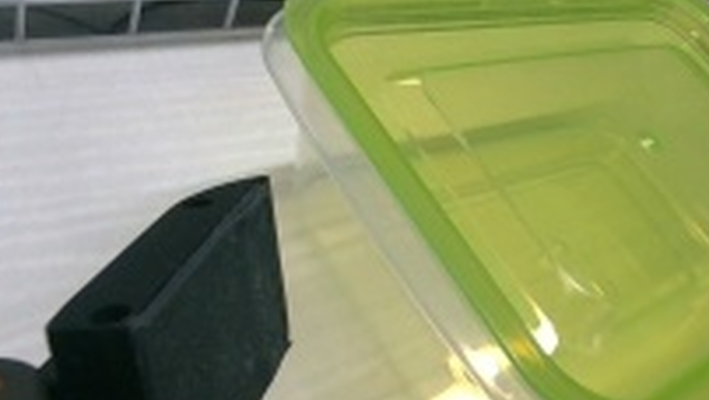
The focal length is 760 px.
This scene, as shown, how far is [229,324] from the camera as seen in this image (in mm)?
96

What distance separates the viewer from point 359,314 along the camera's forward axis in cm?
41.7

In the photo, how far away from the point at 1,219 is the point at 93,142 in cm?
6.7

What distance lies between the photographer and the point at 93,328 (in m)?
0.076

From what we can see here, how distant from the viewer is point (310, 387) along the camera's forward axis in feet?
1.246

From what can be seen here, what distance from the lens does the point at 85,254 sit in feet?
1.267

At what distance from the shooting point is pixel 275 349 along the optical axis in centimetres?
11.4

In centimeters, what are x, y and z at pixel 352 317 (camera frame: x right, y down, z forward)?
(0.0, 6.3, 41.4)

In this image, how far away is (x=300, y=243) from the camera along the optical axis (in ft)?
1.427

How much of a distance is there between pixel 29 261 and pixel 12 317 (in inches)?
1.19

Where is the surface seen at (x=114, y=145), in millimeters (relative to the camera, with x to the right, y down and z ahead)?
(-124, -28, 436)

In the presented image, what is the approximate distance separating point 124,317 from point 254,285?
2.6 centimetres

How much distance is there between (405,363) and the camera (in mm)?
407

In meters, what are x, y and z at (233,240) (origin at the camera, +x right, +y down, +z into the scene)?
(-0.014, 0.005, 0.098)

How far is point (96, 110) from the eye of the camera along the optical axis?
0.447 meters

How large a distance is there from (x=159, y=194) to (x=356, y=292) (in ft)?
0.375
